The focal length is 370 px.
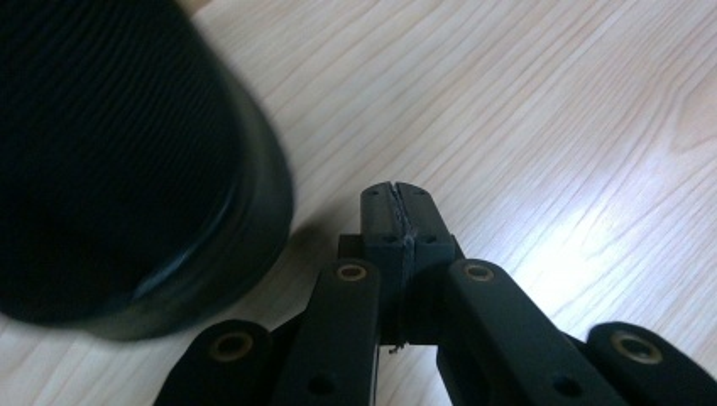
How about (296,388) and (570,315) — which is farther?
(570,315)

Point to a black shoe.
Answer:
[117,170]

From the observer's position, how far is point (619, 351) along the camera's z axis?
5.6 centimetres

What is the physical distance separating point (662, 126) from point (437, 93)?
89mm

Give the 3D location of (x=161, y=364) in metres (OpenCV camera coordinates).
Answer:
(-0.066, 0.054, 0.123)

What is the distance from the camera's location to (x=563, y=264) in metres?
0.13

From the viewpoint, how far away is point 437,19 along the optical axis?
153 mm

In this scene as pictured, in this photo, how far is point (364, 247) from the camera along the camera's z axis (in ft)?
0.26

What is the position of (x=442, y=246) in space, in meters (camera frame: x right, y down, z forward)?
(0.018, 0.009, 0.078)

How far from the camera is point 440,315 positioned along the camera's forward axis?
0.266ft

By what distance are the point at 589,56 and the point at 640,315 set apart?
4.01 inches

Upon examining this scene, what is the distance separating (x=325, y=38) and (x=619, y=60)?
121mm

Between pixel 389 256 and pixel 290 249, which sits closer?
pixel 389 256

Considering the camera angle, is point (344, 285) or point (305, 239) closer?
point (344, 285)

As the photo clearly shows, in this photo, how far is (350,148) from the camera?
0.14 meters

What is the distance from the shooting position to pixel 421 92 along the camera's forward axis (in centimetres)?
14.5

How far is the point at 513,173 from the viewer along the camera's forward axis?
0.451 ft
